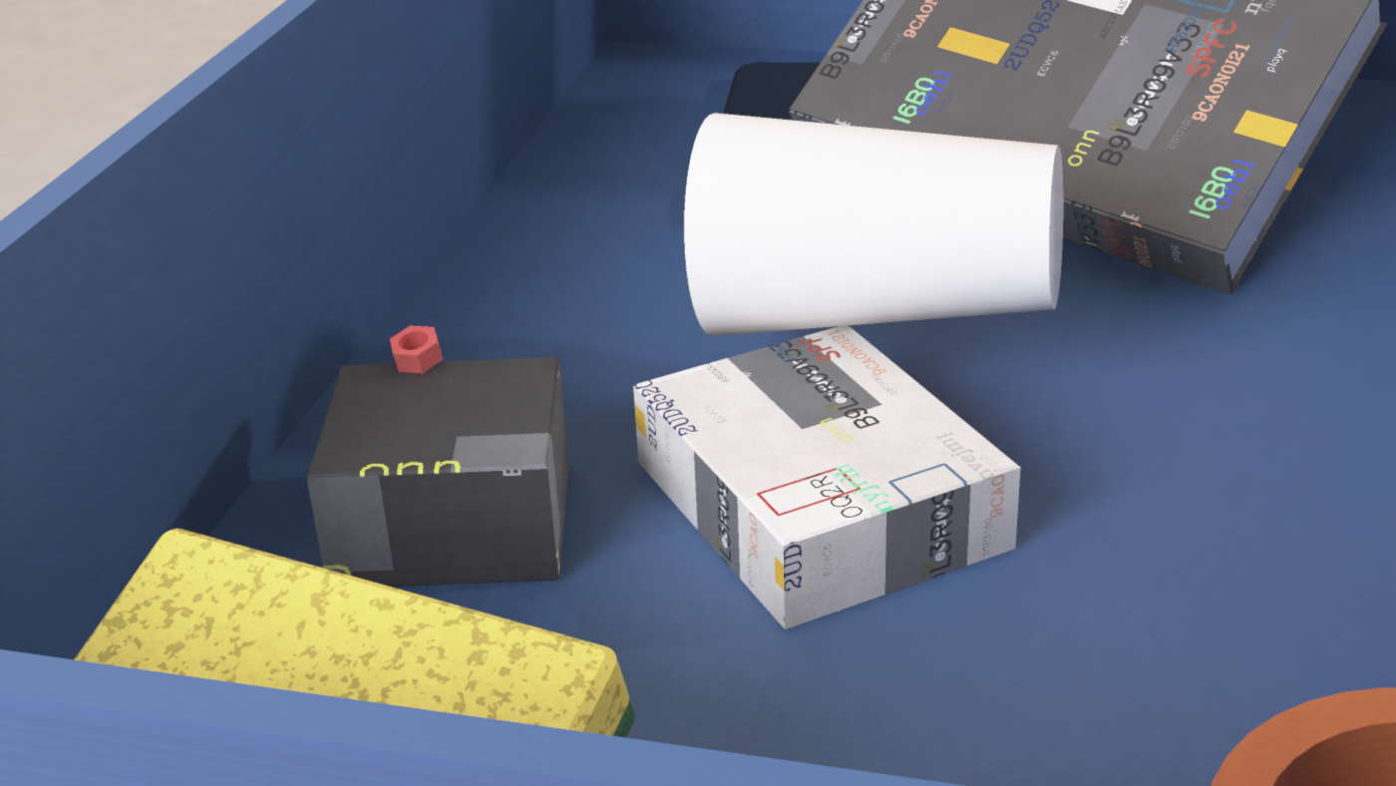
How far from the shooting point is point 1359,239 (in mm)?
639

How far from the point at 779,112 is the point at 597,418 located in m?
0.23

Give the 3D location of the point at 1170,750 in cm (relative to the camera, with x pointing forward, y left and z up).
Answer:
(42.1, -11.0, -8.3)

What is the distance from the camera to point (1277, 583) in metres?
0.47

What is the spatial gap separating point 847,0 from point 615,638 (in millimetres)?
423

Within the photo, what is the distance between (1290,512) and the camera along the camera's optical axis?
0.50 m

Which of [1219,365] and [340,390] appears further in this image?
[1219,365]

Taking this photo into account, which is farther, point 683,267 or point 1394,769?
point 683,267

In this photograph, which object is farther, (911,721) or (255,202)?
(255,202)

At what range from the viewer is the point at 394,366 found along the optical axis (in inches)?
20.24

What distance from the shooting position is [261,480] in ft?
1.75

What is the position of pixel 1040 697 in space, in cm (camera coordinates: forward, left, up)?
(43.9, -8.3, -7.4)

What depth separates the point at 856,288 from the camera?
1.691 ft

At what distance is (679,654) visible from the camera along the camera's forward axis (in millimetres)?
458

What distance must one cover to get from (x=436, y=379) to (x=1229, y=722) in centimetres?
23.0

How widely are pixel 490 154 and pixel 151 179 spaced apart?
25.0 centimetres

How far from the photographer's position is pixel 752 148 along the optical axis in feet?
1.71
